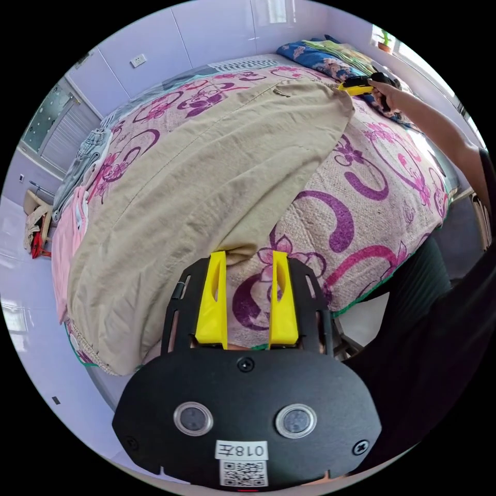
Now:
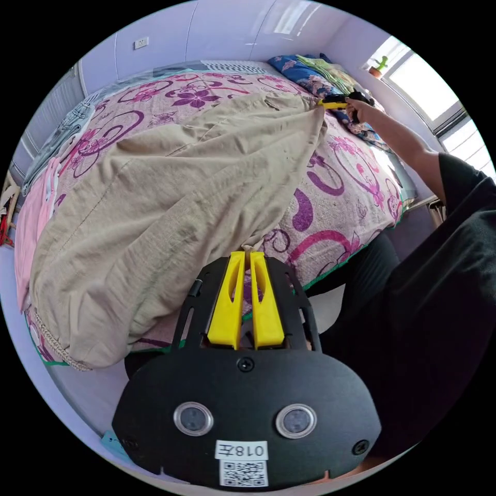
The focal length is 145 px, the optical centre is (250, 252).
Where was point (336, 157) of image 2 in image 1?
[374, 149]
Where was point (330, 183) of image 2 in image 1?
[372, 184]
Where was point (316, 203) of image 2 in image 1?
[358, 213]
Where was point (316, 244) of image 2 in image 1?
[358, 264]
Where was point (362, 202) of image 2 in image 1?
[409, 203]
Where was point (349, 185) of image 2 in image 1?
[394, 184]
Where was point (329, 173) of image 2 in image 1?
[370, 171]
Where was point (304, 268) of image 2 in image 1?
[341, 293]
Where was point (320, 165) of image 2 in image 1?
[359, 162]
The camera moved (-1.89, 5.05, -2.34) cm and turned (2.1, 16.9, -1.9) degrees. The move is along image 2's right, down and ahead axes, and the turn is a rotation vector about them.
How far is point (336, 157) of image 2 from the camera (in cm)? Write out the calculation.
In image 1: (374, 149)
Lens distortion: too large to triangulate
Depth ≈ 36.0 cm
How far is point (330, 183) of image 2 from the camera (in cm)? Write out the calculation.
In image 1: (372, 184)
Lens distortion: too large to triangulate
Depth ≈ 31.3 cm
